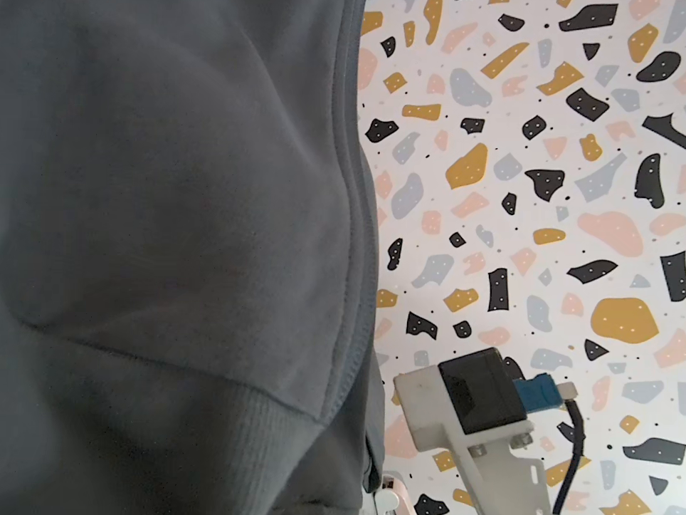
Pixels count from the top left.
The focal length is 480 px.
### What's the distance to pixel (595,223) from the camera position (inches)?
28.0 inches

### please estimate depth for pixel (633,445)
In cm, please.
68.7 centimeters

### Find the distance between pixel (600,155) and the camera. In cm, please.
71.5 centimeters

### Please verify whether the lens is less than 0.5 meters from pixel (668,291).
No

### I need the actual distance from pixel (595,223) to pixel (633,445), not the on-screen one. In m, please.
0.258 meters

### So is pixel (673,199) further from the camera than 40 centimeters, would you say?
Yes

